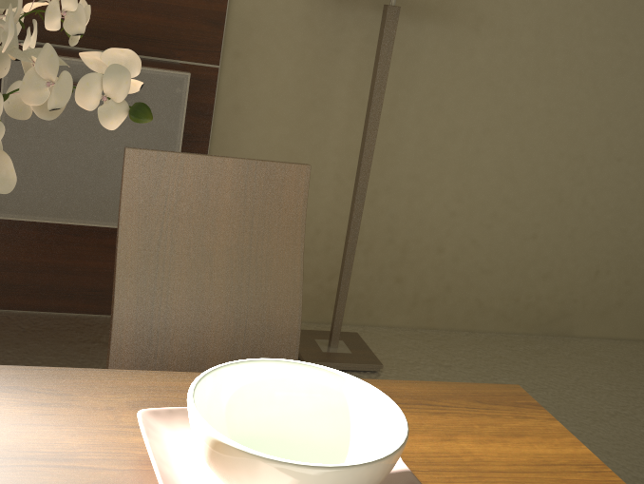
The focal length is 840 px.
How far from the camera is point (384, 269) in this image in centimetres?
368

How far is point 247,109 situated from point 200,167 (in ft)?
5.94

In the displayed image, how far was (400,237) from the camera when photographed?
12.0 ft

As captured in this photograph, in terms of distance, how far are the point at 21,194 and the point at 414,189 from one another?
5.36 feet

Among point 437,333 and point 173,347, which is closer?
point 173,347

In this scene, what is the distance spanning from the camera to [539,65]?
3596mm

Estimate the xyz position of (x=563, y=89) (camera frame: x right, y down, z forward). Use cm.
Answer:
(104, -66, 366)

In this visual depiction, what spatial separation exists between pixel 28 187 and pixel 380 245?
1519 millimetres

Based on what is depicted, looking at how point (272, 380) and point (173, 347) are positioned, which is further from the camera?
point (173, 347)

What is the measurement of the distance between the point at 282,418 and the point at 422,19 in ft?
8.80

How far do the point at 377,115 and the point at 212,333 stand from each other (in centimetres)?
173

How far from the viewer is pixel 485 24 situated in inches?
137

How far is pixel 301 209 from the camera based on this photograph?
5.28ft

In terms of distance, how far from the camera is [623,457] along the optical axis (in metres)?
2.96

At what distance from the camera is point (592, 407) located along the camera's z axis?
3.32 metres

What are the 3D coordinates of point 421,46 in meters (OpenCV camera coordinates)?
(0.40, -0.80, 3.42)

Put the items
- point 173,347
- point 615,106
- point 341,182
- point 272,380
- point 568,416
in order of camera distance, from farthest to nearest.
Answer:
point 615,106, point 341,182, point 568,416, point 173,347, point 272,380

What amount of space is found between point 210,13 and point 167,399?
2288 millimetres

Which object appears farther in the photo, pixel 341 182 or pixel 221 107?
pixel 341 182

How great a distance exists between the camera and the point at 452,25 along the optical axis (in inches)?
135

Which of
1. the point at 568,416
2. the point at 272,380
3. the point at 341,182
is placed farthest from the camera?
the point at 341,182

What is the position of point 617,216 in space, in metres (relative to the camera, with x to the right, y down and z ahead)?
(1.34, -0.12, 3.93)

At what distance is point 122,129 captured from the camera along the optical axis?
2810mm
